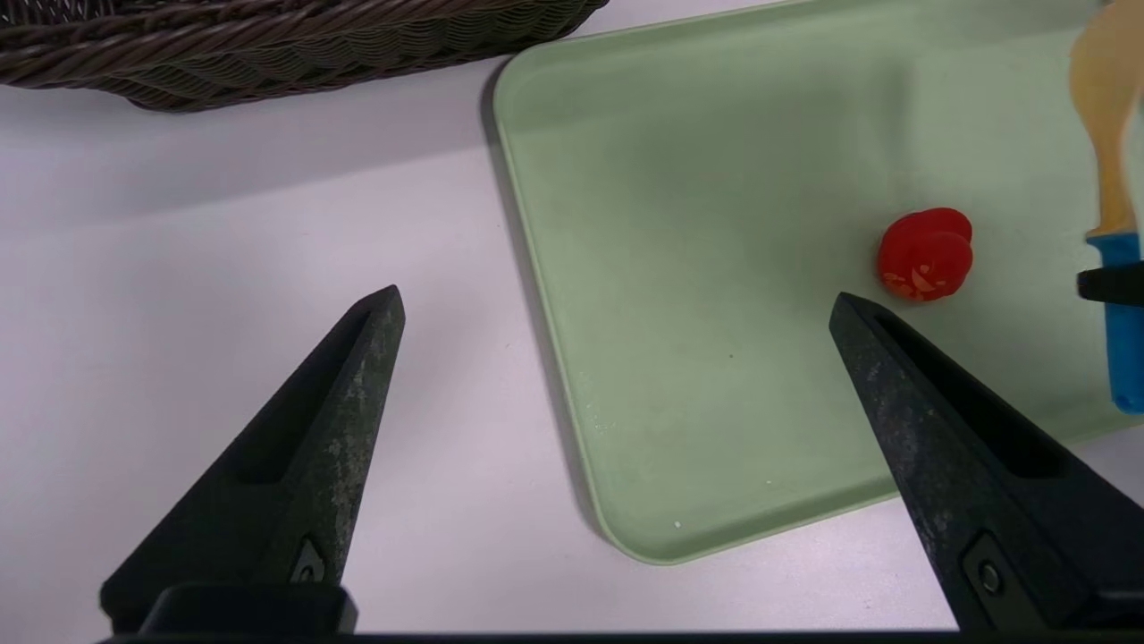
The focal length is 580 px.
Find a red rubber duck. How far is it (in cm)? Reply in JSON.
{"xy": [923, 253], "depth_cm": 28.0}
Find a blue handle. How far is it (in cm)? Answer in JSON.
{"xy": [1130, 347], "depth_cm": 19.2}
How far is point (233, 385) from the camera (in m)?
0.273
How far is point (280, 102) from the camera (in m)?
0.296
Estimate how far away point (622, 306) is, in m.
0.294
